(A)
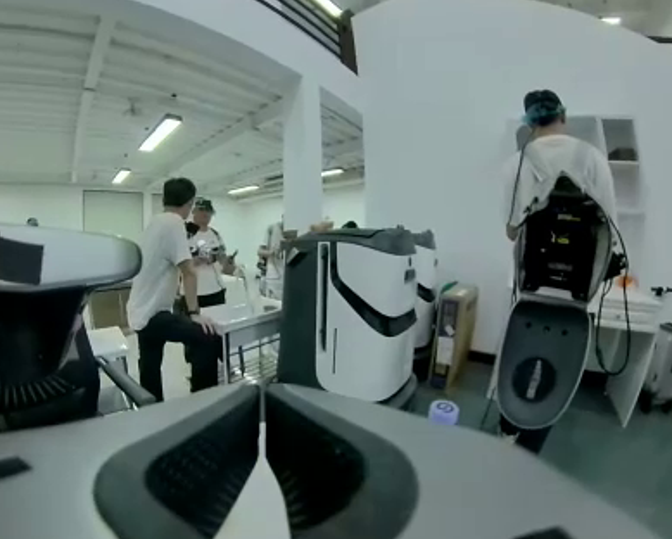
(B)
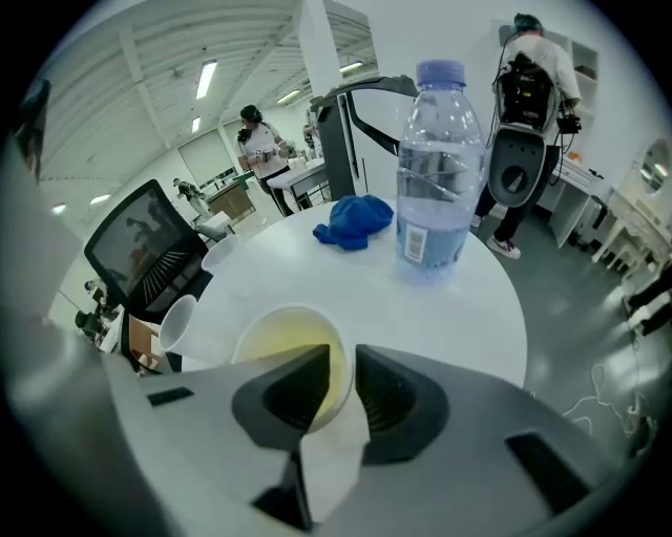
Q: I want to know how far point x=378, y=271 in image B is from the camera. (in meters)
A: 0.19
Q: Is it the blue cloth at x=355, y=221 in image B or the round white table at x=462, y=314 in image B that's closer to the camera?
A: round white table
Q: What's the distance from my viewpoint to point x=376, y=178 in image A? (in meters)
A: 2.51
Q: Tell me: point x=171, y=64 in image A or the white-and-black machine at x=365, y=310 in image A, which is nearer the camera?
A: white-and-black machine at x=365, y=310 in image A
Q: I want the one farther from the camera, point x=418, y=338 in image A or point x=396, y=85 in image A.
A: point x=396, y=85 in image A
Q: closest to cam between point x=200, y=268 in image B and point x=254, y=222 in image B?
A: point x=200, y=268 in image B
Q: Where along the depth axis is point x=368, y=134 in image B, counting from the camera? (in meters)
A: 0.74
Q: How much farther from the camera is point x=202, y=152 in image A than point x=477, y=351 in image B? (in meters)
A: 3.27
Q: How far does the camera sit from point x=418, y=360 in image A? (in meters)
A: 1.81
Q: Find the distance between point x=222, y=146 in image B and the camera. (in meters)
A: 3.62
